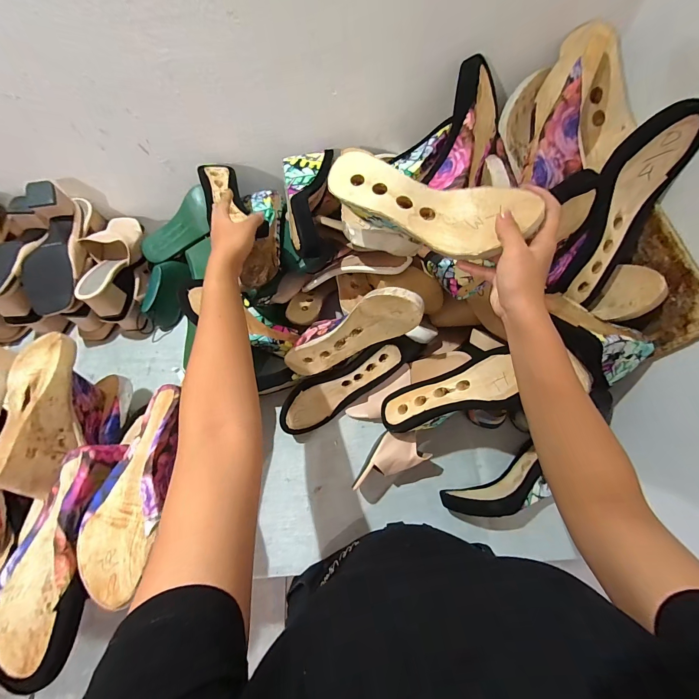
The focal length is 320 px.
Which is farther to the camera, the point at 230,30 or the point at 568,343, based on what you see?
the point at 230,30

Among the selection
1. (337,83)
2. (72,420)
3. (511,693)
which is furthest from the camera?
(337,83)

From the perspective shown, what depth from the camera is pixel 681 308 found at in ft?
1.316

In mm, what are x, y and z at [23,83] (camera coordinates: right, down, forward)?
(-497, -405, 493)

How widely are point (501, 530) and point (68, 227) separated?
97.2cm

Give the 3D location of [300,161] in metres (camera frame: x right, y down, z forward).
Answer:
(-0.085, -0.328, 0.562)

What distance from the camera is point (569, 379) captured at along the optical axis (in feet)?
1.035

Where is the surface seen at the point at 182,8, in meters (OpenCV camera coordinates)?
(-0.217, -0.443, 0.419)

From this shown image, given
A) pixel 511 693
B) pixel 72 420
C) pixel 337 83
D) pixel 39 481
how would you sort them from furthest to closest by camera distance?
pixel 337 83, pixel 72 420, pixel 39 481, pixel 511 693

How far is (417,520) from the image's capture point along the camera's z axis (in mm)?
526

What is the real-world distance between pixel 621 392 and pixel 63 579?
0.748m

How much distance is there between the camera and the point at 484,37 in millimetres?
576

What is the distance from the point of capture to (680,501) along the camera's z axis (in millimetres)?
451

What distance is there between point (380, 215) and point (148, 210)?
22.89 inches

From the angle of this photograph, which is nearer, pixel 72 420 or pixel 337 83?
pixel 72 420

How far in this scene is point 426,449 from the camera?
57.5cm

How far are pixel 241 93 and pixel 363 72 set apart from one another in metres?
0.200

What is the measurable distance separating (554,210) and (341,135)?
41.7 cm

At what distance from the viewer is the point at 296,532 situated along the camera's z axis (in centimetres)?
52.5

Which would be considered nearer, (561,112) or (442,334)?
(561,112)

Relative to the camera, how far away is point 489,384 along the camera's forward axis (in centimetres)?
43.5

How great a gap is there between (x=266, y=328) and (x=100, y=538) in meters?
0.328

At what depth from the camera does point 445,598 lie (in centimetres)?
40.4
